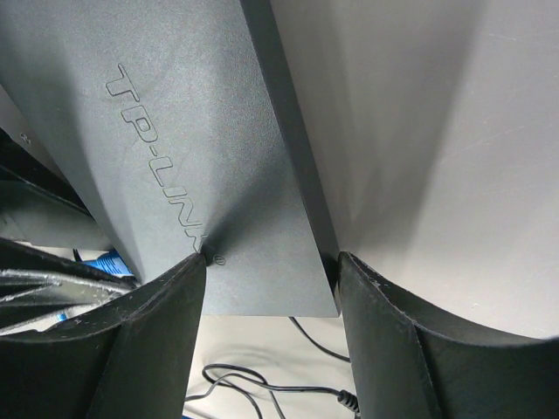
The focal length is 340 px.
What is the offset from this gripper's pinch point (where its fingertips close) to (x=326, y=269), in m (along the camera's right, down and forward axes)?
(0.023, 0.003, -0.011)

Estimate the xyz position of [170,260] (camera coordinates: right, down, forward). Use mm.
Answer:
(-50, 22, 158)

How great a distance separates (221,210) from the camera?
0.434 feet

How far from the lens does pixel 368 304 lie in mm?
101

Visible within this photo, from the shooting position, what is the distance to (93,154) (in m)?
0.13

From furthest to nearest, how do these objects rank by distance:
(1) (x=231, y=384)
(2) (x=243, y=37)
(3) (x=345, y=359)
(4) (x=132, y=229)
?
(1) (x=231, y=384) → (3) (x=345, y=359) → (4) (x=132, y=229) → (2) (x=243, y=37)

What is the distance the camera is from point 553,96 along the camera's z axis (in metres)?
0.10

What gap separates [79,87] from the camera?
0.381 feet

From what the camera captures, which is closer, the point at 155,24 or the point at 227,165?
the point at 155,24

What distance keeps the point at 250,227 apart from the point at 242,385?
0.622ft

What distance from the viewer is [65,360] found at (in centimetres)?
4.9

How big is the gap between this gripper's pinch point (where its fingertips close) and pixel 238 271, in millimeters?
16

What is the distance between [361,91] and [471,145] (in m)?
0.04

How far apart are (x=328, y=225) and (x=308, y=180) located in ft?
0.09

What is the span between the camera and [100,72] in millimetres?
111

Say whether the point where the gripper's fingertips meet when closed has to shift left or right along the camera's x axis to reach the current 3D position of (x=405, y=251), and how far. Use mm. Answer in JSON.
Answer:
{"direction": "right", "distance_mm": 59}

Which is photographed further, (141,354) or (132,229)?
(132,229)

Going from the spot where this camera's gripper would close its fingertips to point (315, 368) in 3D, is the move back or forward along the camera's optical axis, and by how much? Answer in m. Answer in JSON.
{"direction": "forward", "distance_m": 0.076}

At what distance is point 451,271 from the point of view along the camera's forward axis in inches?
5.89

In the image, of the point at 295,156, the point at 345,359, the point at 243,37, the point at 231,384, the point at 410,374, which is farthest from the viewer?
the point at 231,384

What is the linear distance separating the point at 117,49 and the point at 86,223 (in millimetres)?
98

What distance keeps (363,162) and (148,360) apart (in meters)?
0.10

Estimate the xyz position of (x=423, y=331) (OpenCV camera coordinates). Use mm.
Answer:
(29, 24, 69)

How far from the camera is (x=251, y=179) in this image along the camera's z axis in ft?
0.40

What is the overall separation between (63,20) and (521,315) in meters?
0.21

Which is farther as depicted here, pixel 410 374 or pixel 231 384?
pixel 231 384

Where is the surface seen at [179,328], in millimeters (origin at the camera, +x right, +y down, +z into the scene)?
(-31, 36, 107)
